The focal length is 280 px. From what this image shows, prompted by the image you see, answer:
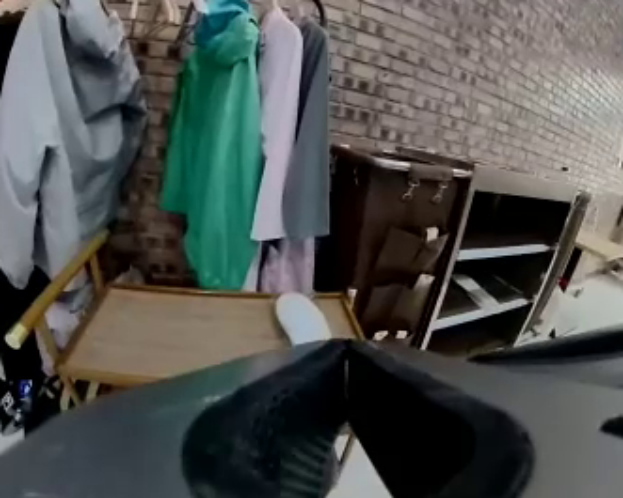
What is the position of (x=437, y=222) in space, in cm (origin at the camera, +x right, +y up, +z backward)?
(37.2, 7.3, -78.8)

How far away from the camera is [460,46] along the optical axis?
1002 millimetres

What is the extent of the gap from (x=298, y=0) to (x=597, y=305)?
3.53 metres

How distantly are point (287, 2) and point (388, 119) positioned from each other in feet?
2.01

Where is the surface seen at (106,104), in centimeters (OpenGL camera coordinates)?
(-60.4, 39.4, -67.4)

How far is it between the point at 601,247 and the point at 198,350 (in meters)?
2.28

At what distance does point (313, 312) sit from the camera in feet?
2.27

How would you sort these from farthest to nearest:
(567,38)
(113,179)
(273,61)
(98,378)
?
(567,38) > (113,179) > (273,61) > (98,378)

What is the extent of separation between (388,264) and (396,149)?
61.9 cm

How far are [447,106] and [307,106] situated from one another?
2.956 feet

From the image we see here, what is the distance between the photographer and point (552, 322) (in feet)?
4.81

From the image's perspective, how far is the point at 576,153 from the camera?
1.56 m

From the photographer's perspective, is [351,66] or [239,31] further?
[351,66]

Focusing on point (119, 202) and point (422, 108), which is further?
point (422, 108)

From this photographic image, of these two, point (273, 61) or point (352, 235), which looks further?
point (352, 235)

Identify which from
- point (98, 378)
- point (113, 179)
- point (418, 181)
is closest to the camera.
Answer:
point (98, 378)

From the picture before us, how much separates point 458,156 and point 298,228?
1049 mm

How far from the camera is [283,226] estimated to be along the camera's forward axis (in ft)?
2.31

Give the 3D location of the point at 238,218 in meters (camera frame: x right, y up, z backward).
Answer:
(-0.177, 0.070, -0.678)

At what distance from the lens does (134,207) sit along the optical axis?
39.04 inches

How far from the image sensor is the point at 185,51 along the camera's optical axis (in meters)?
0.79

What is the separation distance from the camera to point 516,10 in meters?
0.95

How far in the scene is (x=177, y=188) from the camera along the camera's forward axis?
88.6 cm
